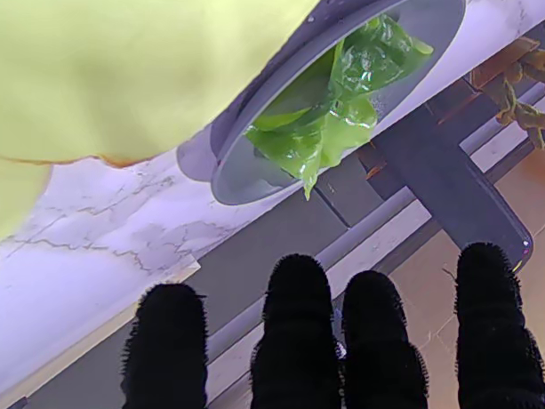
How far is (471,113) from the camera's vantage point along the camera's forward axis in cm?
56.8

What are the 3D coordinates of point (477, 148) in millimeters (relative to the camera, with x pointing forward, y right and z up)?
(556, 247, 70)

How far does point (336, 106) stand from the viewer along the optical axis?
28.8cm

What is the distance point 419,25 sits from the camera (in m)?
0.288

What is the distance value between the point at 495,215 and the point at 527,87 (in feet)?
0.605

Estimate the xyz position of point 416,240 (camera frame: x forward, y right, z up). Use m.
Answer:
(0.516, 0.159, -0.039)

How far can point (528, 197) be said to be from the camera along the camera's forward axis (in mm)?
541

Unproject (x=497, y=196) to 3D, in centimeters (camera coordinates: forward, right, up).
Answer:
(53.9, 26.6, 1.2)

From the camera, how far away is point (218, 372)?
460 mm

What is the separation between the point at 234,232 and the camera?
0.487m

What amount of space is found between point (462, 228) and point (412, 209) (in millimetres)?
62

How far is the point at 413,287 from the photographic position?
49.9cm

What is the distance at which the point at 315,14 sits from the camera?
22.7 centimetres

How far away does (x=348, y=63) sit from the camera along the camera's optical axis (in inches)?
10.32
